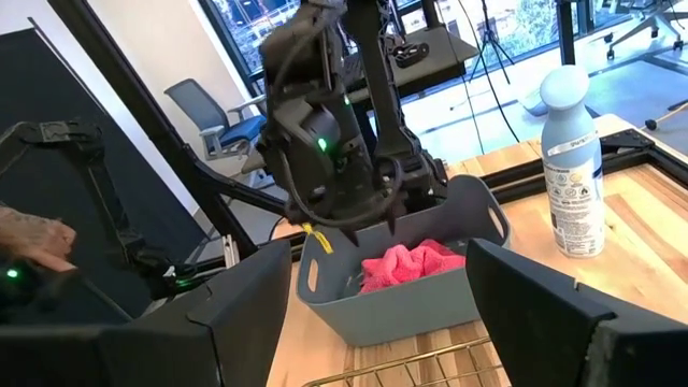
Which object has the greater depth, the surface at [449, 95] or the surface at [151, 270]?
Options: the surface at [151, 270] | the surface at [449, 95]
the surface at [449, 95]
Which object has the greater depth, the surface at [277, 171] or the surface at [226, 76]?
Options: the surface at [277, 171] | the surface at [226, 76]
the surface at [226, 76]
Which object has the greater depth, the surface at [199, 129] or the surface at [528, 335]?
Options: the surface at [528, 335] | the surface at [199, 129]
the surface at [199, 129]
What distance separates the surface at [656, 54] from the camera?
Options: 1157 cm | 545 cm | 256 cm
256 cm
